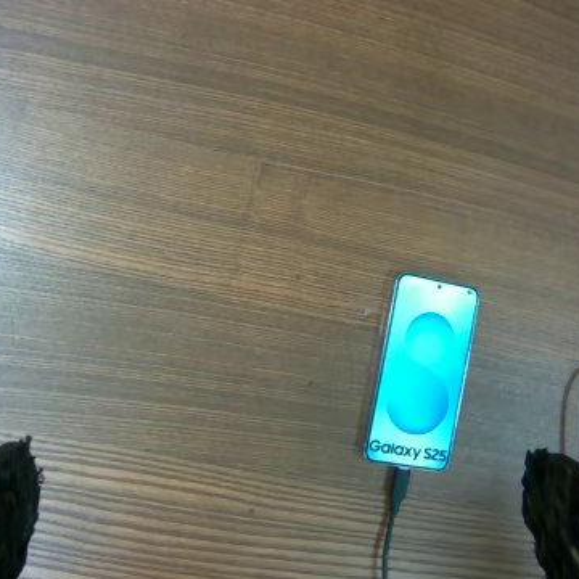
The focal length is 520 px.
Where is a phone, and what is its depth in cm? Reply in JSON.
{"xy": [431, 316], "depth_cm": 40.2}
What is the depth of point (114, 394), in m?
0.362
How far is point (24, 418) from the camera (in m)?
0.351
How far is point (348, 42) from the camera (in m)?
0.398
